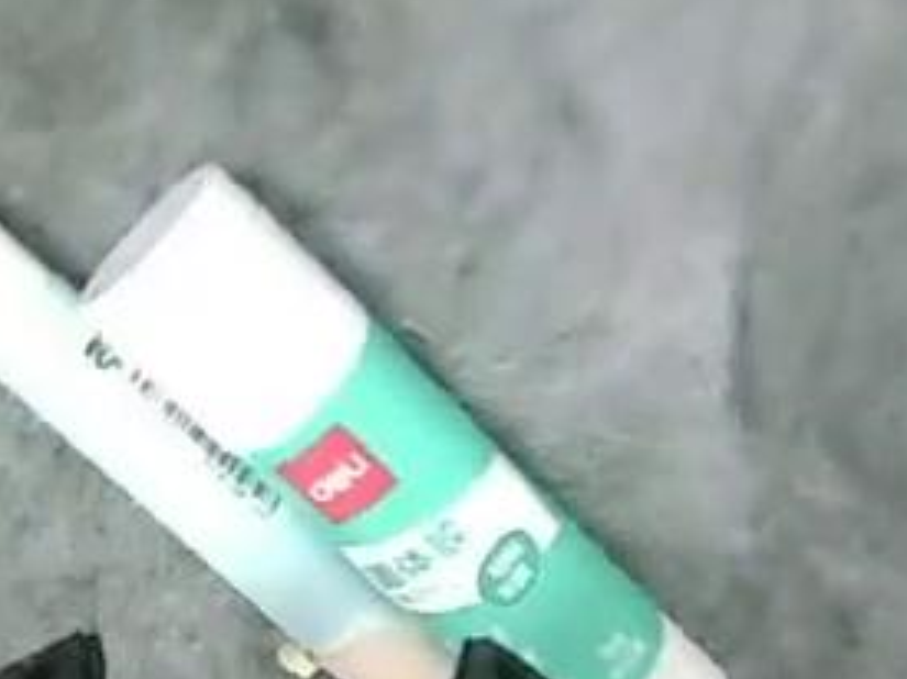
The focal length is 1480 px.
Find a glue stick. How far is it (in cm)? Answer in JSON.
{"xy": [212, 291], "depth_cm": 13.8}
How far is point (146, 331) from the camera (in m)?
0.140
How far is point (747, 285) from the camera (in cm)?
15.6
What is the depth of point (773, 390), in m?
0.161
